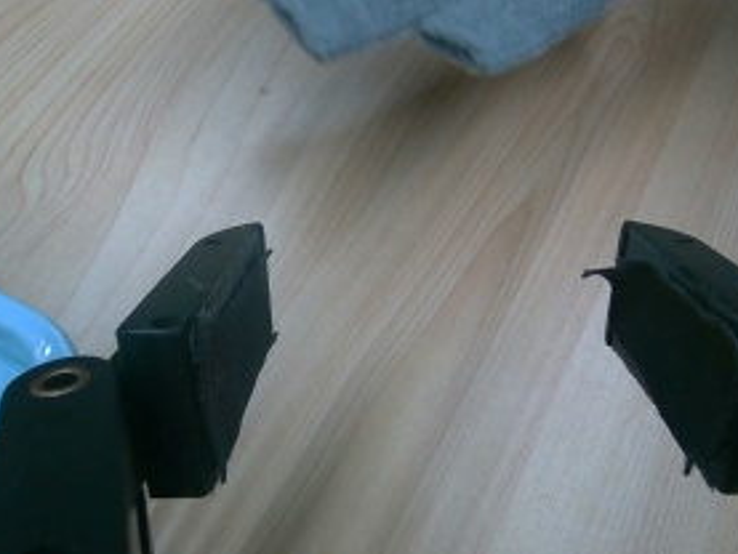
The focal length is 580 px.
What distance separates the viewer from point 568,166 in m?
0.228

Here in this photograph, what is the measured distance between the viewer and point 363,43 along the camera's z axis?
0.159 meters

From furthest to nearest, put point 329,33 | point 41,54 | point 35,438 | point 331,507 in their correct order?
point 41,54, point 331,507, point 329,33, point 35,438

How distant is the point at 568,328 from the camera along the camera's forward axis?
20.2 cm

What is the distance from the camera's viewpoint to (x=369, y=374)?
19.2 cm

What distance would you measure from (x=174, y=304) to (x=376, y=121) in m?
0.168

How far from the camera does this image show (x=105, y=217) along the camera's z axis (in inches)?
8.20

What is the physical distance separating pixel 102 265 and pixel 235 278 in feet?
0.437

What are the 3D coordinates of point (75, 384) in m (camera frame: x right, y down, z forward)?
(-0.035, 0.013, 0.072)

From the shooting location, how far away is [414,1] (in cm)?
16.9

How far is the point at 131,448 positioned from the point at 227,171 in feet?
0.538

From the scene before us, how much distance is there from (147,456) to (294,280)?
127mm

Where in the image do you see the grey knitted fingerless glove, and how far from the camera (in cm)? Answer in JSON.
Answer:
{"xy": [438, 1], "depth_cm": 17.1}

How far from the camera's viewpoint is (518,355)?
0.198 m

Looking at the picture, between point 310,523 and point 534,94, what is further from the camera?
point 534,94

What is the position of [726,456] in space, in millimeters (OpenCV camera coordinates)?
(48, 24, 74)

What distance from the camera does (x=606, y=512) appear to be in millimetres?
180

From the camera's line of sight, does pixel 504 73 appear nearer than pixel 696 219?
No
